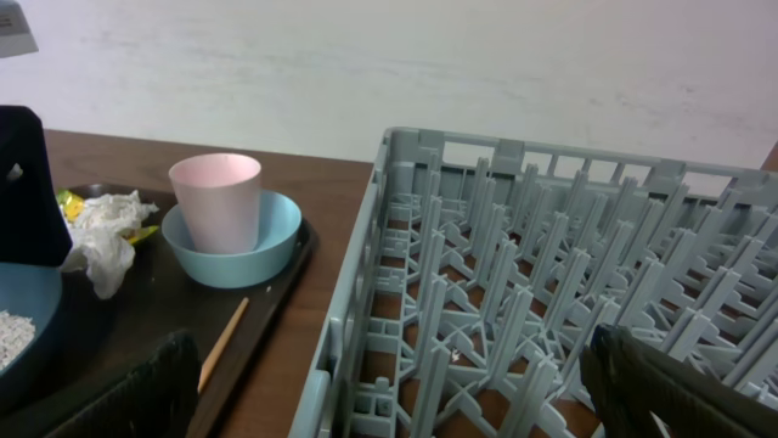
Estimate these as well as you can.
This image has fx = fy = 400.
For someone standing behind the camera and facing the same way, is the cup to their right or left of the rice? right
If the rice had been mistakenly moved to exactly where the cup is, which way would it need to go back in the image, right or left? left
